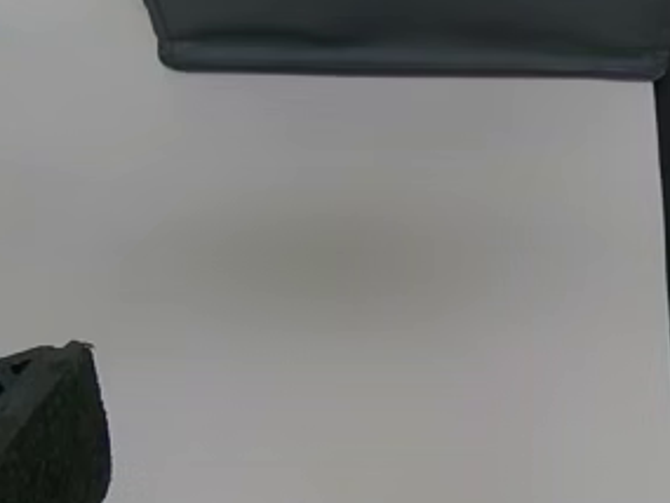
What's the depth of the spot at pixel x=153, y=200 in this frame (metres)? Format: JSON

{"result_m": 0.527}

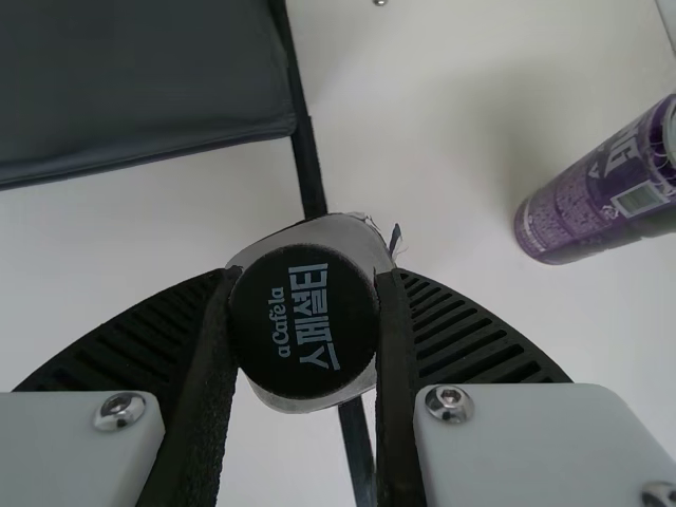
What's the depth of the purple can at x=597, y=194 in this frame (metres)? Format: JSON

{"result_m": 0.209}

